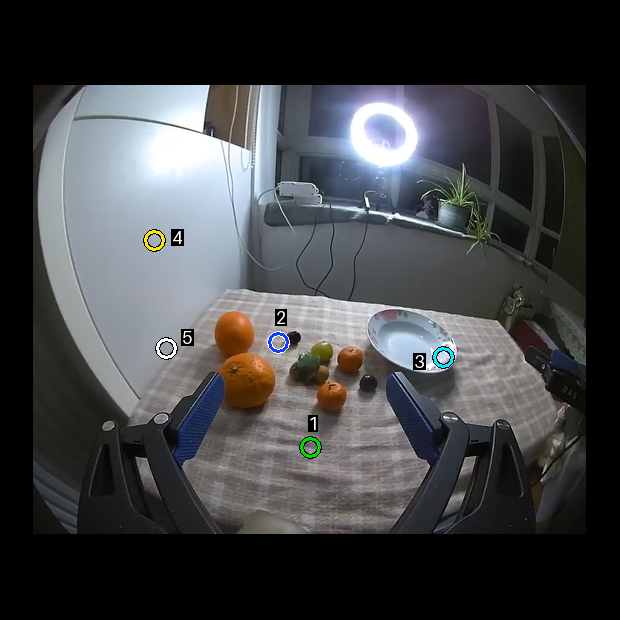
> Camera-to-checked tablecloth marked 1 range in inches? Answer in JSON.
{"answer_in": 8.1}
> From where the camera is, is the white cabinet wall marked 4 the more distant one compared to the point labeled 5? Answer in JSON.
{"answer": false}
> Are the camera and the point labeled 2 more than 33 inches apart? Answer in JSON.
{"answer": false}
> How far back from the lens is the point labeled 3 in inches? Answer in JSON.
{"answer_in": 12.2}
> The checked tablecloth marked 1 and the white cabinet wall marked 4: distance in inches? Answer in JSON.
{"answer_in": 14.4}
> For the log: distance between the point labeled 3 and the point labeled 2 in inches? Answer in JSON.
{"answer_in": 11.5}
